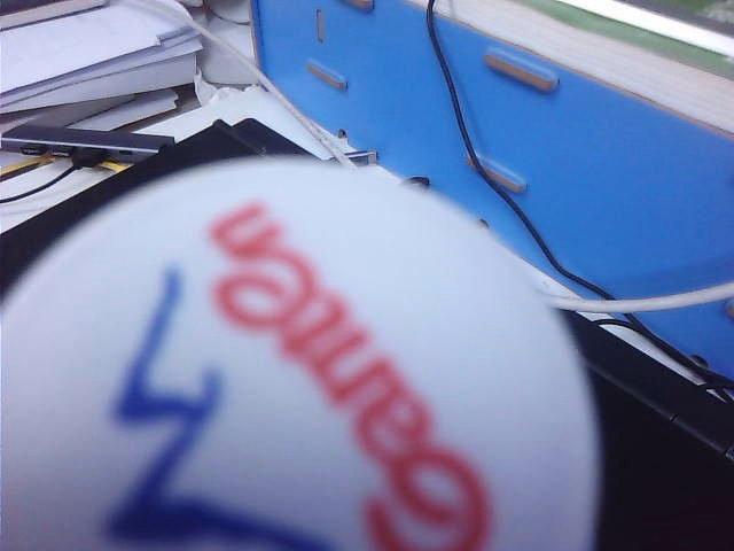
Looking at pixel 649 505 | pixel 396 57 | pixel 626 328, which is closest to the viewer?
pixel 649 505

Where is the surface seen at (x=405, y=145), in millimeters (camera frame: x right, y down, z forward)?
(21, -86, 350)

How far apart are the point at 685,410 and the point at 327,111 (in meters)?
0.303

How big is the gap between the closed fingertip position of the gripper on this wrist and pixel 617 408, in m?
0.176

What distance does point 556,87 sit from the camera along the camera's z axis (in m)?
0.251

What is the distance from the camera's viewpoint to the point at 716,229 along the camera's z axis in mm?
226

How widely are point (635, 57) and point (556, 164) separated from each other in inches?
2.36

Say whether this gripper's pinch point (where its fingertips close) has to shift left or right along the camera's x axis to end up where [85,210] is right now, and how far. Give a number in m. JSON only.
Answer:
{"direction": "left", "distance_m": 0.160}

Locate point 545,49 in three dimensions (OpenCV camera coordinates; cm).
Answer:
(8.2, -10.7, 25.0)

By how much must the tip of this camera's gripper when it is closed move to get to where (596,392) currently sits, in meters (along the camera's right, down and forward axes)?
(0.108, 0.015, 0.137)

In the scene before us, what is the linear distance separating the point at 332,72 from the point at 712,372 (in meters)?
0.298

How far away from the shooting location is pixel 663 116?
222 millimetres

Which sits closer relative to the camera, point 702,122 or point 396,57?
point 702,122

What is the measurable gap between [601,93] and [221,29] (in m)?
0.425

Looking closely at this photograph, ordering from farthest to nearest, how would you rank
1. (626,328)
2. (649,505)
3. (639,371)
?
1. (626,328)
2. (639,371)
3. (649,505)

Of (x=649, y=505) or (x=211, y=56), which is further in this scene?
(x=211, y=56)

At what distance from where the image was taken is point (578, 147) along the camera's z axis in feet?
0.842

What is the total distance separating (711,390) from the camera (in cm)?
25.3

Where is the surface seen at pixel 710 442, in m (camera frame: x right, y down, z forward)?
(0.140, 0.070, 0.217)

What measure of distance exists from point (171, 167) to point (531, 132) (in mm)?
222

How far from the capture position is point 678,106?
21.8 cm

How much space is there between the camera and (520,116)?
27.3 centimetres

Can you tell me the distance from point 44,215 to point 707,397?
358 millimetres

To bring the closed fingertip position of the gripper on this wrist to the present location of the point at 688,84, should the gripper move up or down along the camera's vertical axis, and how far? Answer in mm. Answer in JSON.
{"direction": "up", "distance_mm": 115}

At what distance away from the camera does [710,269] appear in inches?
9.28

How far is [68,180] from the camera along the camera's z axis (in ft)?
1.183
